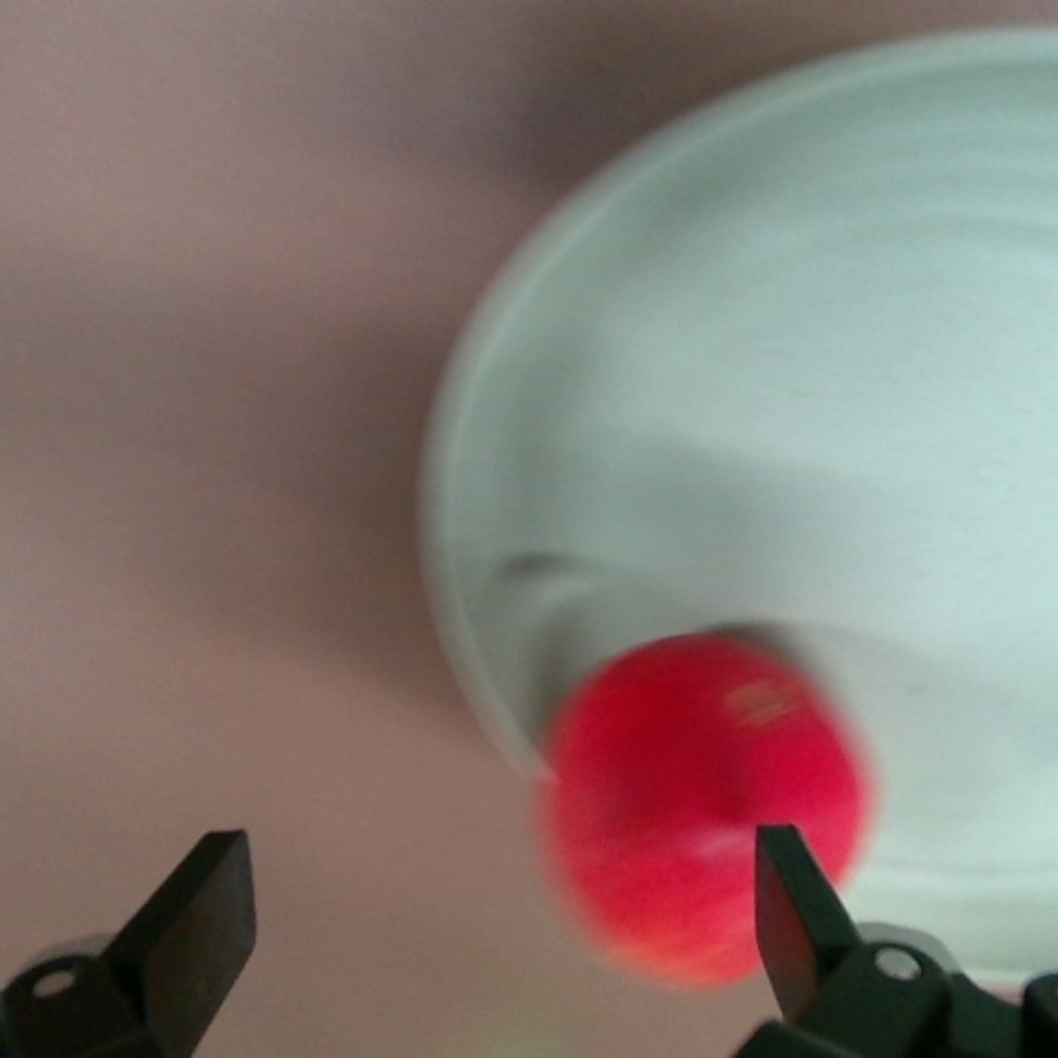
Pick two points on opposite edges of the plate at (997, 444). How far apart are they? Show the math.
True size ≈ 16.8 cm
Opposite edges: (841, 60), (841, 882)
Size in the image = 882 − 60 = 822 px
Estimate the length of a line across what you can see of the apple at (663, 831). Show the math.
True size ≈ 7.6 cm
Opposite edges: (582, 913), (809, 685)
Size in the image = √((809 − 582)² + (913 − 685)²) = 322 px
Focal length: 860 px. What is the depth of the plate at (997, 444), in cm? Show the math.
Depth = focal length × true size / size in the image = 860 × 16.8 / 822 = 17.6 cm
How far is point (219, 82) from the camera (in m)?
0.209
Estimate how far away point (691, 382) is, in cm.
19.7
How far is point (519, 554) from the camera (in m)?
0.227
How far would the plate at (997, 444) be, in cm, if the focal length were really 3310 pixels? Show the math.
Depth = focal length × true size / size in the image = 3310 × 16.8 / 822 = 67.6 cm
